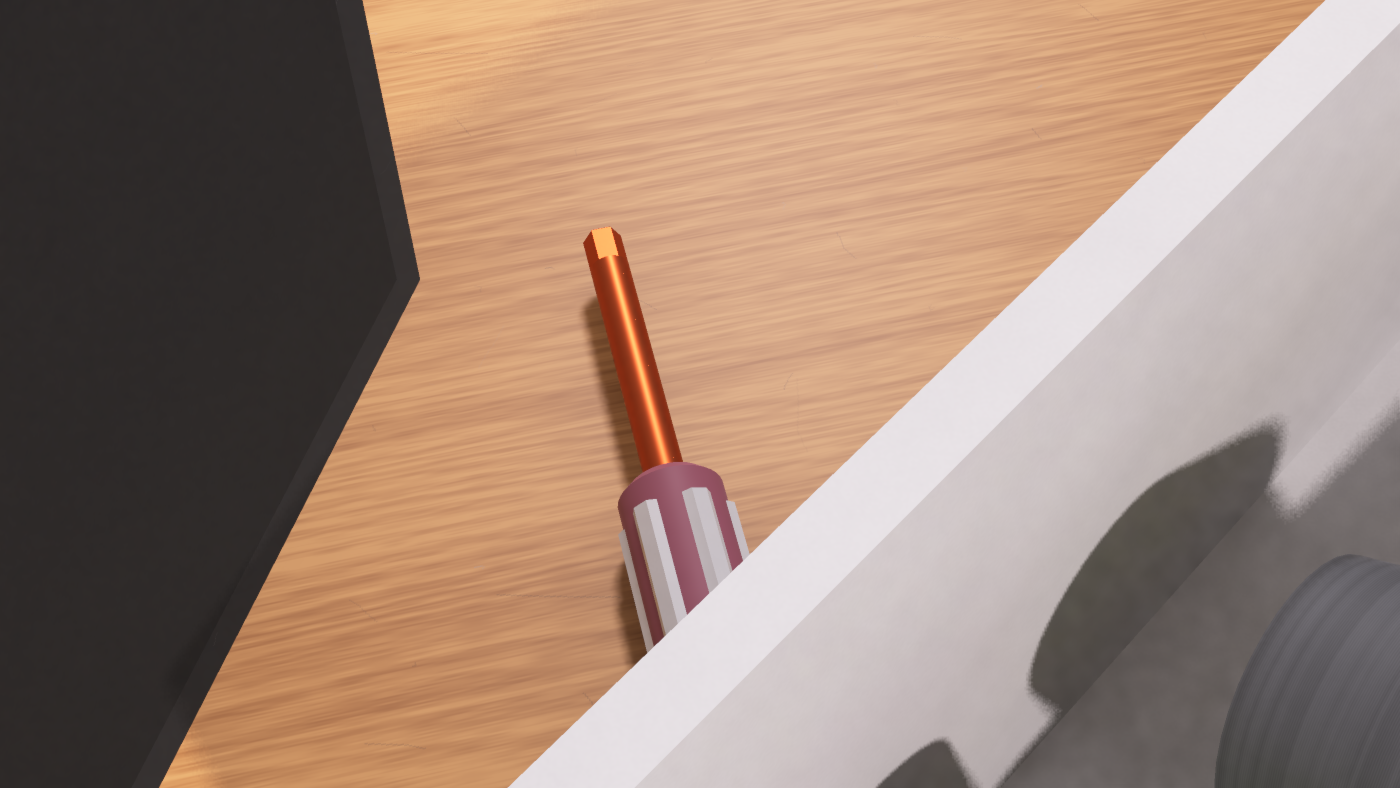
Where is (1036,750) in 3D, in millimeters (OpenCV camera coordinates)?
(72, 76, 430)

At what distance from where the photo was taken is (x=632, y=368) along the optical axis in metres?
0.472

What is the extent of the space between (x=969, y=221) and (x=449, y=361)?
0.452 feet

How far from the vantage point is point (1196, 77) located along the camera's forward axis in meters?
0.547

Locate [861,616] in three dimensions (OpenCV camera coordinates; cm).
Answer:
(2.2, 3.1, 27.9)

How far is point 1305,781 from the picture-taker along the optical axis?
0.308 m

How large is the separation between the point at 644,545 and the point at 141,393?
0.165 m

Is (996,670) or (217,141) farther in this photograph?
(996,670)

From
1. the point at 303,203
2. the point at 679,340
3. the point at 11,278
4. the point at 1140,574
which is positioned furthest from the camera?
the point at 679,340

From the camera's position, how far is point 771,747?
282 millimetres

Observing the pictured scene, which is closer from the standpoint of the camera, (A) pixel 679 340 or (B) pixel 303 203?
(B) pixel 303 203

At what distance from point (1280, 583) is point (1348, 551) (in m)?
0.019

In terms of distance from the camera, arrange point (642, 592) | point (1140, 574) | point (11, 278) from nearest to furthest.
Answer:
point (11, 278)
point (1140, 574)
point (642, 592)

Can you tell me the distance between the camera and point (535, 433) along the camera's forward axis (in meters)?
0.483

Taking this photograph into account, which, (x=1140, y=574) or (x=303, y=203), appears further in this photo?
(x=1140, y=574)

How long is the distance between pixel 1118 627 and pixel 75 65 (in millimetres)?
256

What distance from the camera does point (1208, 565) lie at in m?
0.456

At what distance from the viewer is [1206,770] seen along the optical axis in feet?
1.401

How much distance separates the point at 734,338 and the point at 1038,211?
0.290 feet

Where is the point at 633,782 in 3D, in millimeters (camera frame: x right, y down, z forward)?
(-8, 48, 247)

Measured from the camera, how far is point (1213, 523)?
17.36 inches

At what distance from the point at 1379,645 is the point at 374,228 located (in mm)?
185

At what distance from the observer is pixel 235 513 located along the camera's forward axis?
33.6cm
